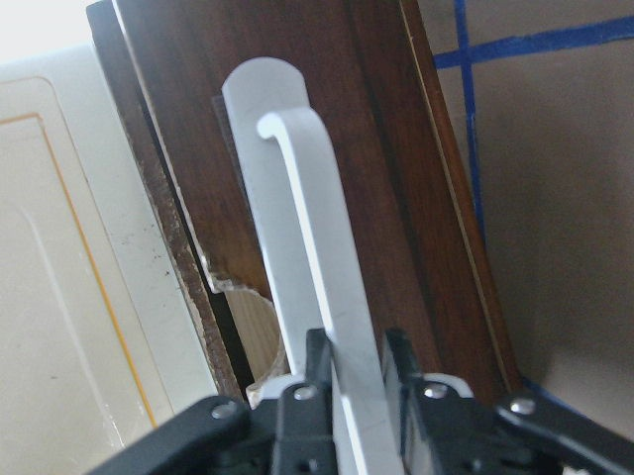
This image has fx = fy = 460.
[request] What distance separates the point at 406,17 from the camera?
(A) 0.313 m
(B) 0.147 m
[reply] A
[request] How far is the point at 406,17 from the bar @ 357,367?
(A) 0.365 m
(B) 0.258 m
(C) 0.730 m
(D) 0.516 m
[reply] B
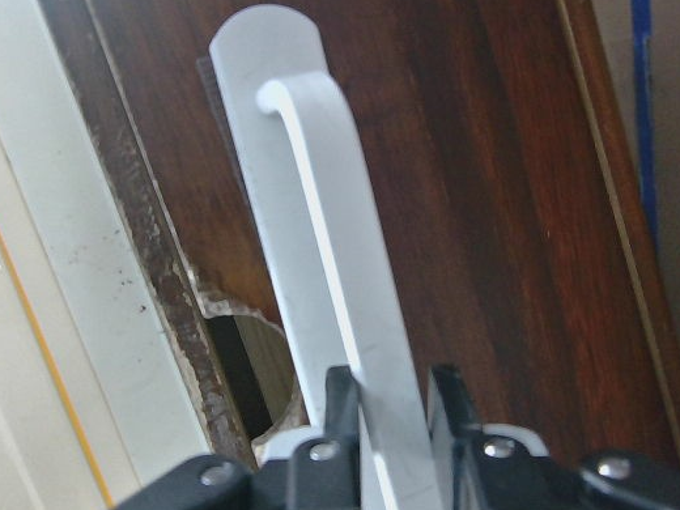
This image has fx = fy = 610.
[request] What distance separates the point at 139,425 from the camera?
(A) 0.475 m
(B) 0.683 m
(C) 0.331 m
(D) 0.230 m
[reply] D
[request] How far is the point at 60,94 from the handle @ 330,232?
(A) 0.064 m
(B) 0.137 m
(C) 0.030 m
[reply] B
